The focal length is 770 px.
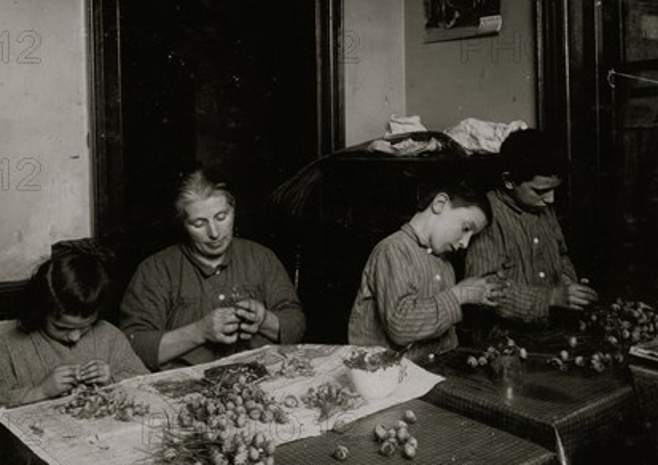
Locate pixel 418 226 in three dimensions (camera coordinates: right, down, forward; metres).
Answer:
(0.34, -0.02, 2.93)

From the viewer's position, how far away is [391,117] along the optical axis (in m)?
4.35

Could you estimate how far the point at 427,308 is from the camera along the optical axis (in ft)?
8.90

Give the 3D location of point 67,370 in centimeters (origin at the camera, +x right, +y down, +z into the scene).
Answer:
(-78, 41, 227)

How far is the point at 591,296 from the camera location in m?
3.08

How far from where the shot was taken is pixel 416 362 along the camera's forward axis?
255 cm

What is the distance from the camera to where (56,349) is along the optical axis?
99.9 inches

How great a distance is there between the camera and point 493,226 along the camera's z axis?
3.44m

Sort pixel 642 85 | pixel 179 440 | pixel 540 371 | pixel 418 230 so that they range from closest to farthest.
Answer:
1. pixel 179 440
2. pixel 540 371
3. pixel 418 230
4. pixel 642 85

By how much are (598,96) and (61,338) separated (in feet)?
8.37

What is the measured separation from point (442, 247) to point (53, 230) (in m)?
1.60

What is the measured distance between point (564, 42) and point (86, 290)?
2.39m

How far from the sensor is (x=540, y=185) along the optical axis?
3.33 meters

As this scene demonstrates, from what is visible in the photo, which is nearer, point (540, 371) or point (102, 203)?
point (540, 371)

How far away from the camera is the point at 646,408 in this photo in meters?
2.14

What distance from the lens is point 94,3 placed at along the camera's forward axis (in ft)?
10.4

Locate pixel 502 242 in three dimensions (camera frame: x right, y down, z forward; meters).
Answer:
(0.77, 0.05, 3.42)

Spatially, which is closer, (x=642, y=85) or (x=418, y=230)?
(x=418, y=230)

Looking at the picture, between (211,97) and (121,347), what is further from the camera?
(211,97)

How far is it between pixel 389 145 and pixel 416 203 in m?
0.38

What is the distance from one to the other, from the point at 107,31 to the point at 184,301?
3.90 feet

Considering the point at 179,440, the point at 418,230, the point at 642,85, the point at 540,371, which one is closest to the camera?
the point at 179,440

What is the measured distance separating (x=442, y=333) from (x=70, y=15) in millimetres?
1987
